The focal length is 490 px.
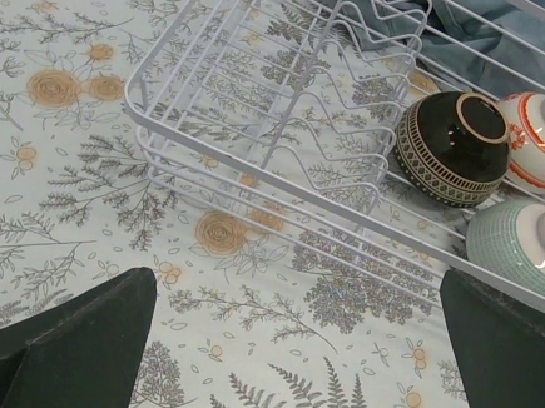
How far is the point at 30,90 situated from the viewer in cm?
40.8

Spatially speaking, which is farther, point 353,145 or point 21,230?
point 353,145

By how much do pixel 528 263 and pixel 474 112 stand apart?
0.134 meters

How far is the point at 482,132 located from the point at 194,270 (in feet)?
0.852

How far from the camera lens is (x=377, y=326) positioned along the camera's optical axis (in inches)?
15.25

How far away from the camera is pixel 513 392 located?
0.321 ft

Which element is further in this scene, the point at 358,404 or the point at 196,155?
the point at 196,155

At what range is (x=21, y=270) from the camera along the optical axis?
0.341 meters

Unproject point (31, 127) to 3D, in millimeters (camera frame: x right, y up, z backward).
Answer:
(-186, 60, -393)

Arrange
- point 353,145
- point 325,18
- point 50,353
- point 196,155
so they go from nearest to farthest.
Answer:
point 50,353 → point 196,155 → point 353,145 → point 325,18

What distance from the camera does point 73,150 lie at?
39.2 cm

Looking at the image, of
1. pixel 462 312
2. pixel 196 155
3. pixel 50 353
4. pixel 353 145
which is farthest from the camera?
pixel 353 145

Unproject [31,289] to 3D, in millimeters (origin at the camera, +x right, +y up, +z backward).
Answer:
(-162, -58, -337)

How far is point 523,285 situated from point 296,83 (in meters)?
0.277

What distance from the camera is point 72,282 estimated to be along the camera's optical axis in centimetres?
34.6

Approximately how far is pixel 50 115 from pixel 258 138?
16.9 cm

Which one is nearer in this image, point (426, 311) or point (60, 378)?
point (60, 378)

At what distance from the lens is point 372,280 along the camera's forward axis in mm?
405

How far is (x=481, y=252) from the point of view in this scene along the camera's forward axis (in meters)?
0.396

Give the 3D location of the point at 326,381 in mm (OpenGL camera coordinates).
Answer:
(40, -131, -356)

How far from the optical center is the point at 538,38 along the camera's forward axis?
494 millimetres

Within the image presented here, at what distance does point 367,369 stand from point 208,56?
1.034ft

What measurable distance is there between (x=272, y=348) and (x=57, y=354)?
0.279m
